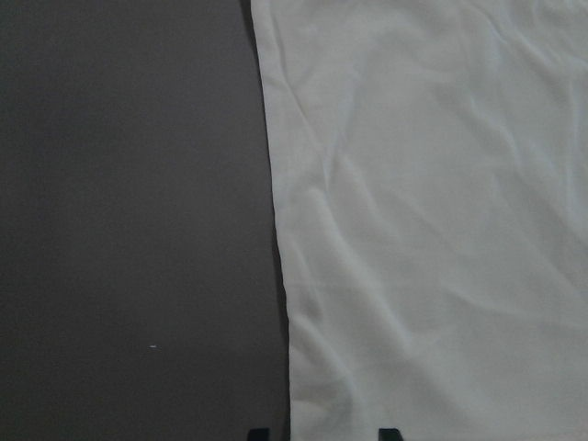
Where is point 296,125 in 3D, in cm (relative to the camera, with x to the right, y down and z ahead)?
(0.1, -4.3, 18.7)

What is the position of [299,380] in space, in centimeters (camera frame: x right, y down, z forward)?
(0.2, 6.4, 17.5)

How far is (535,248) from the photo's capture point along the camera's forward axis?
0.194 meters

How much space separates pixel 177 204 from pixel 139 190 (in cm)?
1.7

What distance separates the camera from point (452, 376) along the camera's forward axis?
18.2 centimetres

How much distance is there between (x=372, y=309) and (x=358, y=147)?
0.232ft

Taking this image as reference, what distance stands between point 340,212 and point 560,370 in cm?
12.1

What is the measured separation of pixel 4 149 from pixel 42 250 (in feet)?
0.148

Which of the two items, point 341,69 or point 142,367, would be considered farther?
point 341,69

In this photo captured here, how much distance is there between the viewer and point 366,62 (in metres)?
0.193

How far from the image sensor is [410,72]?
195 mm

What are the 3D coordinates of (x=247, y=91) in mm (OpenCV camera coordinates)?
(-21, -58, 189)

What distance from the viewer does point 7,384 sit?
164 millimetres

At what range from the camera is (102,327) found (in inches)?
6.70

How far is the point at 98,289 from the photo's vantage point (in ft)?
0.564

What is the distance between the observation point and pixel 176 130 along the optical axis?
18.3cm

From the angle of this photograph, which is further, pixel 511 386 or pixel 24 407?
pixel 511 386

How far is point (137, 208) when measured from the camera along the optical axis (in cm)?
17.7

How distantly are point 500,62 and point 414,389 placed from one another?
0.153m

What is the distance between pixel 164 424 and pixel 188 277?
2.29 inches
